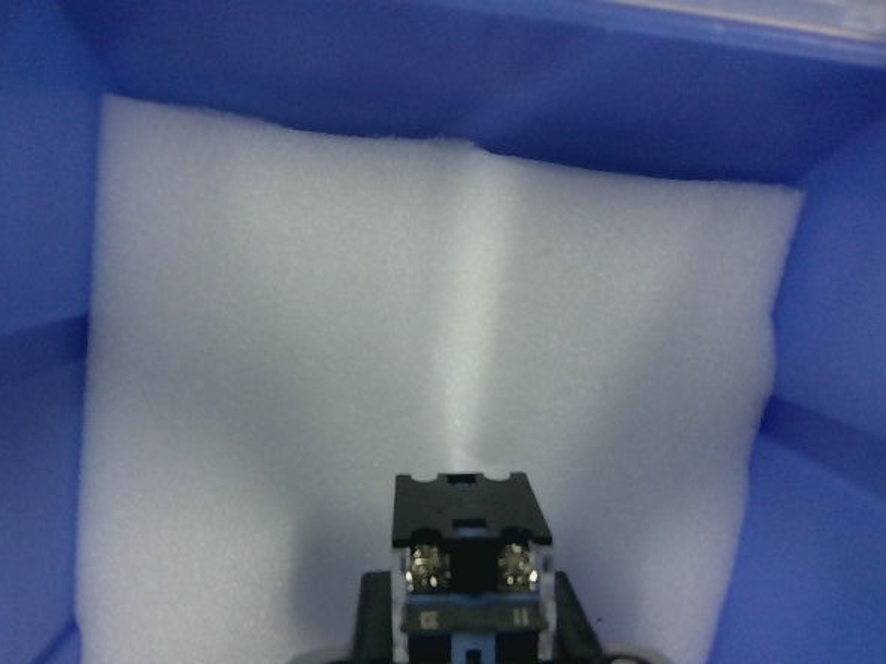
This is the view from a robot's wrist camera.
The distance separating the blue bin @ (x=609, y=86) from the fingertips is 4.7 inches.
